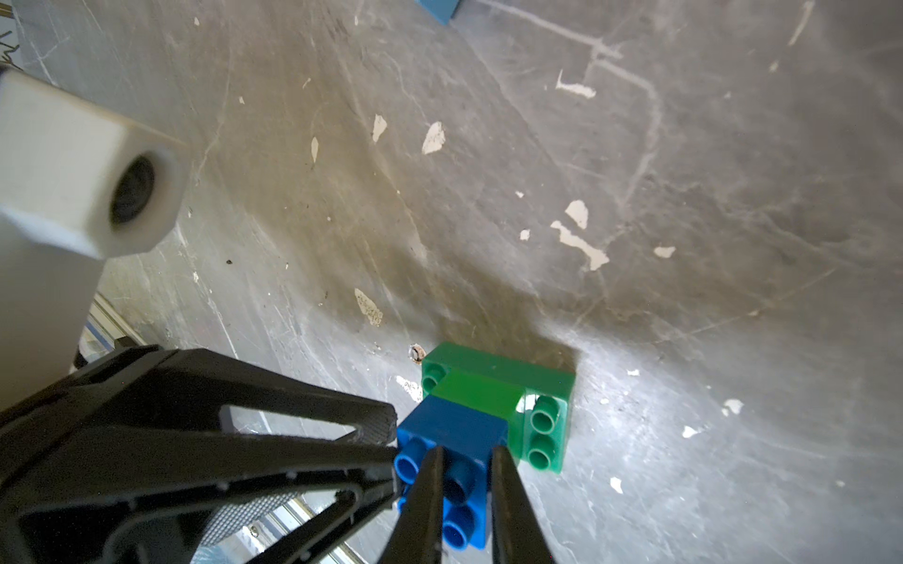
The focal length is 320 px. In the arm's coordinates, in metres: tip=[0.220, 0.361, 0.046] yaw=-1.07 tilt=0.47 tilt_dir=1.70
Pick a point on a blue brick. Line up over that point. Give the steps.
Blue brick: pixel (455, 428)
Spot straight below the gripper: (463, 465)
Gap right in the picture ≈ -0.004 m
Gap up in the picture ≈ 0.009 m
Picture right, in the arm's axes = (cos(yaw), sin(yaw)) = (cos(-1.07), sin(-1.07)) = (0.480, -0.877)
Picture up, in the arm's axes = (-sin(yaw), cos(yaw)) = (0.877, 0.480)
Move = gap right × picture right + gap up × picture up = -0.004 × (0.480, -0.877) + 0.009 × (0.877, 0.480) = (0.006, 0.008) m
Goal = tip + move = (0.220, 0.361) + (0.006, 0.008) = (0.226, 0.369) m
Length of the move = √(0.006² + 0.008²) = 0.010 m
Already lined up (within 0.02 m)? 0.010 < 0.02, so yes
